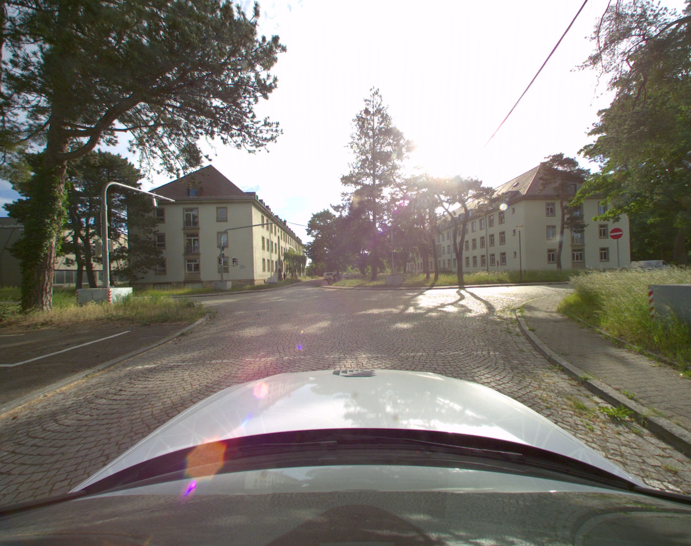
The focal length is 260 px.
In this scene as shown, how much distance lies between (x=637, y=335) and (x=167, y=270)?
4303 centimetres

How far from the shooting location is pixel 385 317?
28.5ft

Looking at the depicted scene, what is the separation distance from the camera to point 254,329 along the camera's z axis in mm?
7311

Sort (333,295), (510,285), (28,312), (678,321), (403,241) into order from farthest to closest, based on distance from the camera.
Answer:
(403,241) > (510,285) > (333,295) > (28,312) > (678,321)

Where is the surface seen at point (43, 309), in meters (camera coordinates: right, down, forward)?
(-11.01, 1.36, 9.29)

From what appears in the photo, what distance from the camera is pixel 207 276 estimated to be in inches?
1404

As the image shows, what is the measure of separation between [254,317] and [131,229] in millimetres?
37281

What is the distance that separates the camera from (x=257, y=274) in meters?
37.8

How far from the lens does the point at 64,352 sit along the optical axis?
543 centimetres

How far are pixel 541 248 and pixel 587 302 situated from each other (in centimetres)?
3869

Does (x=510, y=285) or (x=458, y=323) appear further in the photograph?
(x=510, y=285)

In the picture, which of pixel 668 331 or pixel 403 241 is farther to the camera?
pixel 403 241

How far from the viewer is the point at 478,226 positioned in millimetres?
51521

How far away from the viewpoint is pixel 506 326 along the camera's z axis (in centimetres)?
707

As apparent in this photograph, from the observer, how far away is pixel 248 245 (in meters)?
36.0

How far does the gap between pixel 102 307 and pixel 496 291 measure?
2114cm

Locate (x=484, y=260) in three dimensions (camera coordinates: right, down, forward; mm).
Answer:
(26072, -2131, 50153)

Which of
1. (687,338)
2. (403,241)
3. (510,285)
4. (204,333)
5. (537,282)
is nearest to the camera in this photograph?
(687,338)

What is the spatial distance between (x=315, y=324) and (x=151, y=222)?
32.7m

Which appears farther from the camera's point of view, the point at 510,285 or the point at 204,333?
the point at 510,285

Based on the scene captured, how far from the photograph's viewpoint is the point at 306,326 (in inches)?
289

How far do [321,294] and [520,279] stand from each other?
64.4ft

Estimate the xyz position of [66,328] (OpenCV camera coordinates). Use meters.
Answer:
(-8.37, 1.66, 7.62)
